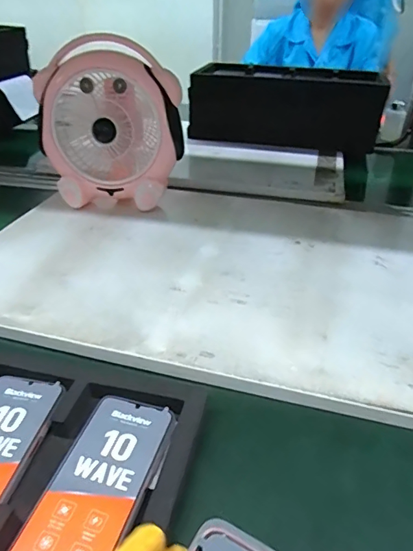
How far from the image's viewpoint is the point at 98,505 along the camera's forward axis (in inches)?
14.00

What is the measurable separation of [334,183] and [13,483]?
79.5 centimetres

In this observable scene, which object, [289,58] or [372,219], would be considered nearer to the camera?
[372,219]

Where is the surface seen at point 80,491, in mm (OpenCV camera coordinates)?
(-105, 179, 364)

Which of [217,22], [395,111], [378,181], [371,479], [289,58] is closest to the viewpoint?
[371,479]

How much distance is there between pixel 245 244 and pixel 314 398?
312 millimetres

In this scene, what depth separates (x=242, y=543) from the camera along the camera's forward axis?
247mm

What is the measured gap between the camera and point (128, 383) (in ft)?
1.496

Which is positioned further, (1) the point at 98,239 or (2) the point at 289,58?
(2) the point at 289,58

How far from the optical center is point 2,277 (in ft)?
2.028

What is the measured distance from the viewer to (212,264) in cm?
65.3

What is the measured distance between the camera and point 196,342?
510 mm

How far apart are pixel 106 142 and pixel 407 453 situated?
25.53 inches

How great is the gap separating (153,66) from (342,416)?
0.599m

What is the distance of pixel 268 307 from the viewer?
56.7cm

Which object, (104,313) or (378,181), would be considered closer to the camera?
(104,313)

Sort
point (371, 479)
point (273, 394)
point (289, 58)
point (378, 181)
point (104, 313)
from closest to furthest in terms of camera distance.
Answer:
1. point (371, 479)
2. point (273, 394)
3. point (104, 313)
4. point (378, 181)
5. point (289, 58)

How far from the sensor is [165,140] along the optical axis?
0.761 m

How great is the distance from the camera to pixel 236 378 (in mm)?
465

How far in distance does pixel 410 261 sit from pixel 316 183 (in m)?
0.322

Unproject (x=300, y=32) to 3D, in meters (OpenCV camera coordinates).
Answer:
(0.319, -0.825, 1.507)

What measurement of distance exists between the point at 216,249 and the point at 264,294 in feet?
0.444

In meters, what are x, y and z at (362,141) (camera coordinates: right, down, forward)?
(0.391, -0.336, 1.115)
